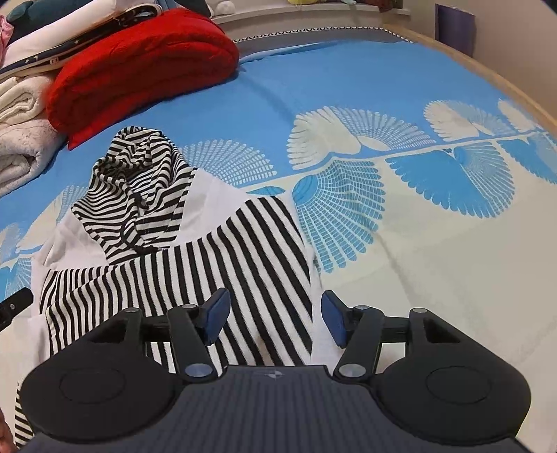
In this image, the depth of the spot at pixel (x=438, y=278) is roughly 24.8 cm.
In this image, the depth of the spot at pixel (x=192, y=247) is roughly 31.5 cm.
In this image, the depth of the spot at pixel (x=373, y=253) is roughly 28.0 cm.
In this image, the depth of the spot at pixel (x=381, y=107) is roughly 46.2 cm.
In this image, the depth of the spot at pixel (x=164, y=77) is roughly 55.9 cm.
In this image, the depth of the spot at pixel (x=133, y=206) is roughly 36.0 cm.
